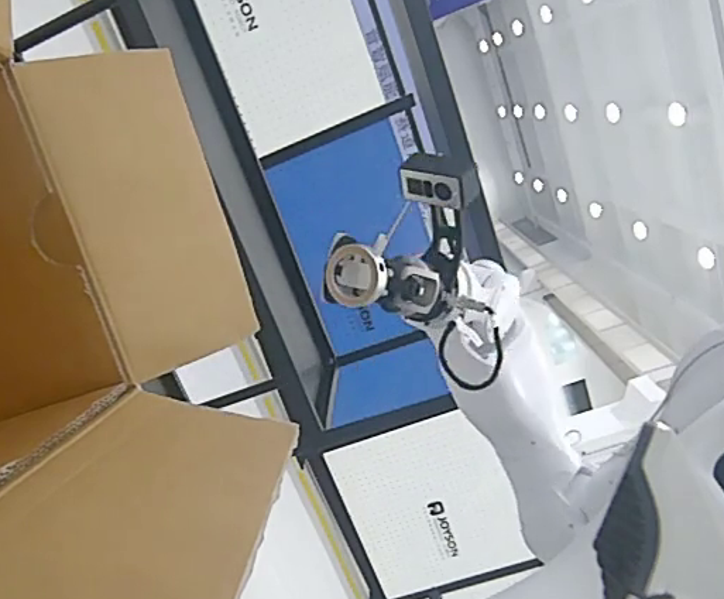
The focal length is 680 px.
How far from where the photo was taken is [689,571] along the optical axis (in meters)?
0.092

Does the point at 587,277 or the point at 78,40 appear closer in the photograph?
the point at 78,40

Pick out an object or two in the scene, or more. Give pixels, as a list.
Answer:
- ring (352,270)

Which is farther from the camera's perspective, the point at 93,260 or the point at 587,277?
the point at 587,277

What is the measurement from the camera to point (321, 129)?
3222 millimetres

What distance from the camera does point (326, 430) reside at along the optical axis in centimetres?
106.8

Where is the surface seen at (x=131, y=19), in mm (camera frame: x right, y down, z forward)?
(-300, -363, 912)

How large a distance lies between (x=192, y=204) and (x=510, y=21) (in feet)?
22.224

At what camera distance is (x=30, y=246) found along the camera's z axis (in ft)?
1.507

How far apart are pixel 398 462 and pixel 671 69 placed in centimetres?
415.2

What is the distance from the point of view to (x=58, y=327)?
1.521 ft

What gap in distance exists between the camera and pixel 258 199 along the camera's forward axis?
4.275ft

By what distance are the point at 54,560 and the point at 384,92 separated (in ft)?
10.255

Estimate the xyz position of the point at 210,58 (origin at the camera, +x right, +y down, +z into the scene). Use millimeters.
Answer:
(-269, -423, 1248)

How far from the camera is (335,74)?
316.8 cm

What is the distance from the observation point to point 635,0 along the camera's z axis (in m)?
5.891

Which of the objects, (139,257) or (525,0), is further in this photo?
(525,0)

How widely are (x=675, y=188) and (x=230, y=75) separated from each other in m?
4.413
